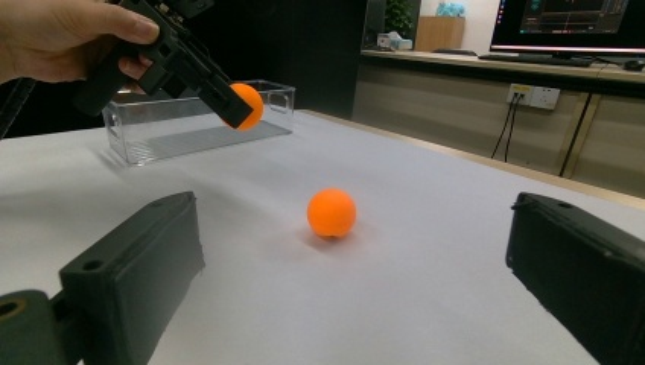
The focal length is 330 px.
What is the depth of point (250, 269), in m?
0.232
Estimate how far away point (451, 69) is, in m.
1.516
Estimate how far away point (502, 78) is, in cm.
137.4
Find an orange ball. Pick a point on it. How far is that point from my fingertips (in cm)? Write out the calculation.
Where the fingertips would meet: pixel (348, 201), depth: about 11.2 cm
Orange ball: pixel (332, 207), depth: about 25.0 cm
Ahead = object depth - fingertip depth = 25.0 - 11.2 = 13.8 cm
Right of the fingertips: about -0.1 cm
Down from the fingertips: about 1.3 cm
Straight-line distance = sqrt(ahead^2 + right^2 + down^2) = sqrt(13.8^2 + (-0.1)^2 + 1.3^2) = 13.9 cm
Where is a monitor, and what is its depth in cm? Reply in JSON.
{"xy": [560, 28], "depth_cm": 142.5}
